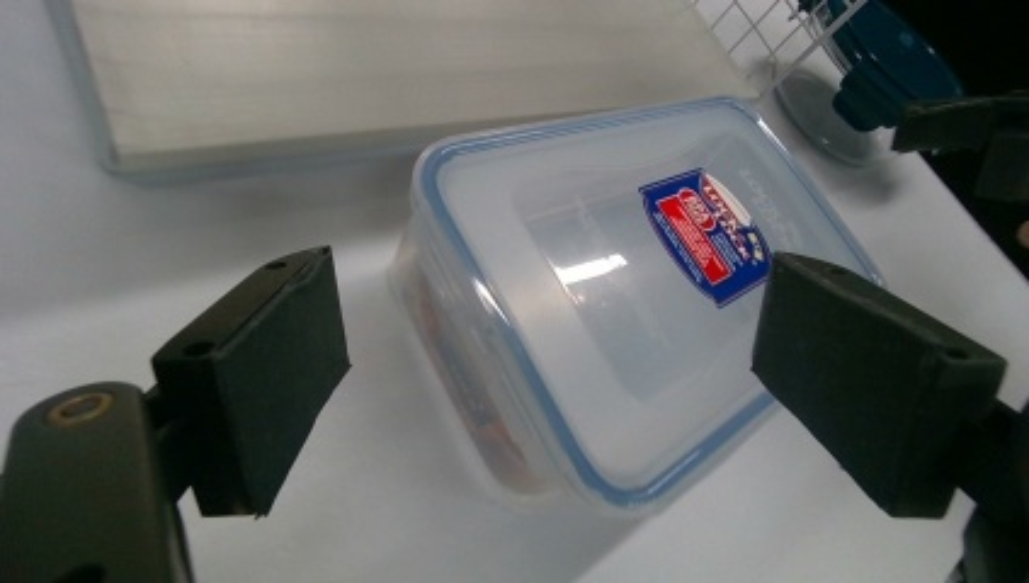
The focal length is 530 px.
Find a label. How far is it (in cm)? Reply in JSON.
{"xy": [702, 222], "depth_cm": 19.6}
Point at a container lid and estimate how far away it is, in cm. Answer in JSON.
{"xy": [615, 214], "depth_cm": 17.9}
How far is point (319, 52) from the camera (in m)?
0.230
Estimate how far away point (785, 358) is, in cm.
9.6
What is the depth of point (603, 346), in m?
0.154
